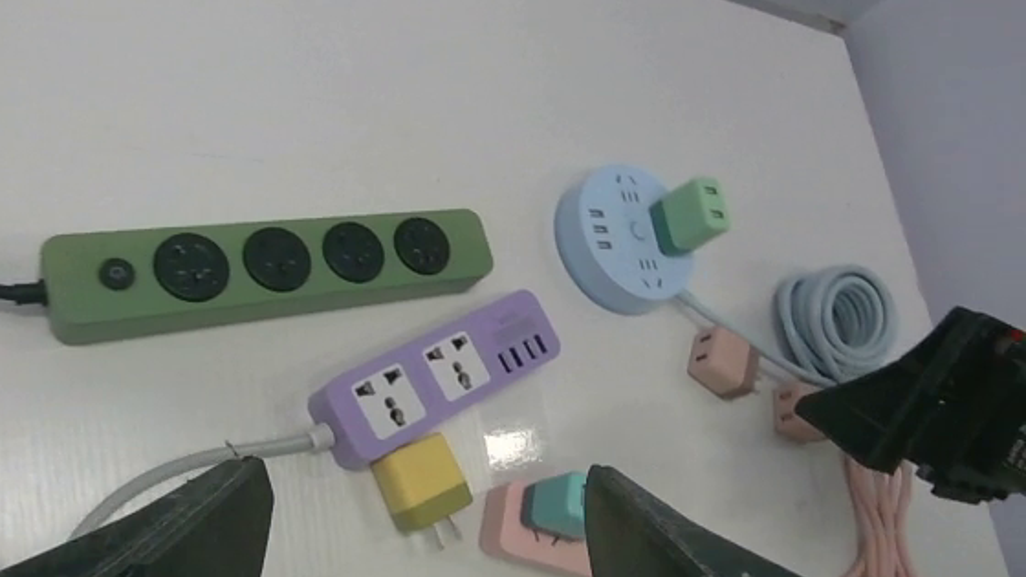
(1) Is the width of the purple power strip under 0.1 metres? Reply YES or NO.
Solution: YES
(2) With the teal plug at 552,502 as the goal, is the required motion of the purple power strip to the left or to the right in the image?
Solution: Right
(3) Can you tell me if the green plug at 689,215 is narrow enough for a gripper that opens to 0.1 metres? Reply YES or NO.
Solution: YES
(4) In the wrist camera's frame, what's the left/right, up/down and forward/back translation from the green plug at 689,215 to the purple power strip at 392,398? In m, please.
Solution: Left 0.198 metres, down 0.127 metres, back 0.106 metres
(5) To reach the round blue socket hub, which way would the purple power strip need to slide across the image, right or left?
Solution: Right
